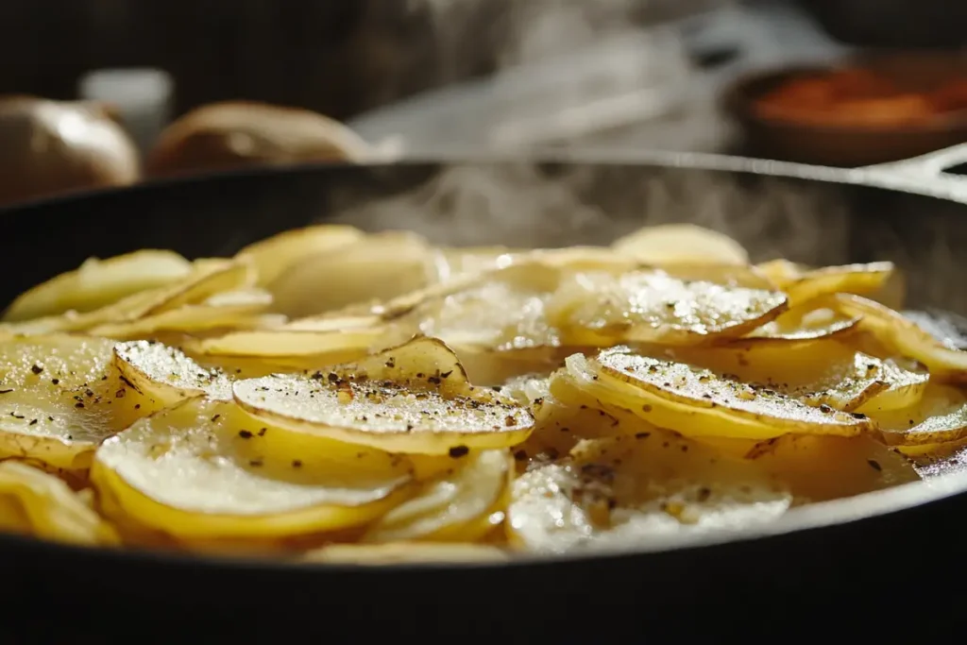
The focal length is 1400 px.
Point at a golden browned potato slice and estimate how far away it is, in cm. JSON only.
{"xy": [239, 476], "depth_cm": 28.1}
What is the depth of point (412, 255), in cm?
38.8
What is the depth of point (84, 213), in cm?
40.8
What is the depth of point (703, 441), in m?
0.299
